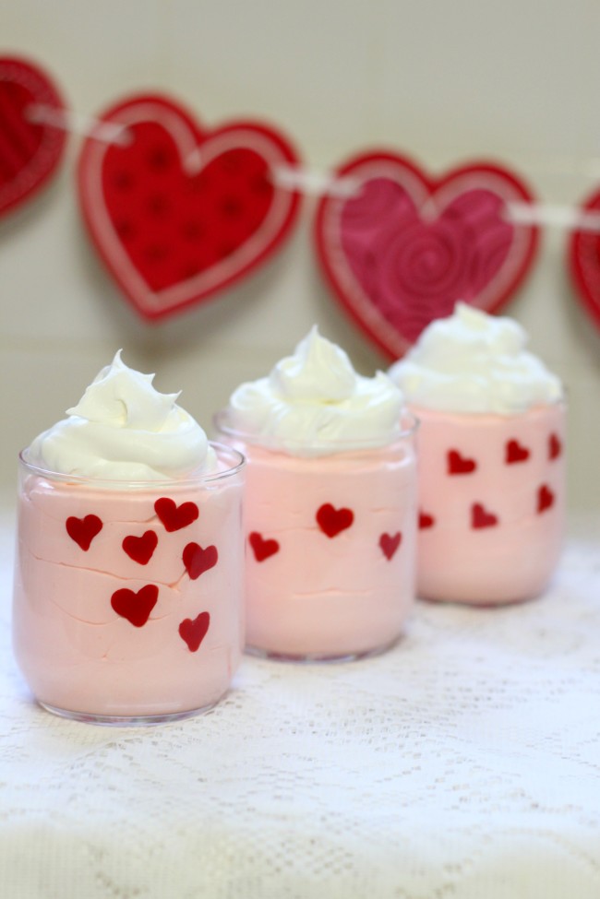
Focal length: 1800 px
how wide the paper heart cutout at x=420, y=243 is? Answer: 11.1 centimeters
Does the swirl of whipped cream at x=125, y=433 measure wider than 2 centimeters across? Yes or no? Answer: yes
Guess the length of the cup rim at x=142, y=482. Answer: 7.2 centimeters
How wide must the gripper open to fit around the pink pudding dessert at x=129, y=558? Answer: 7.5 centimeters
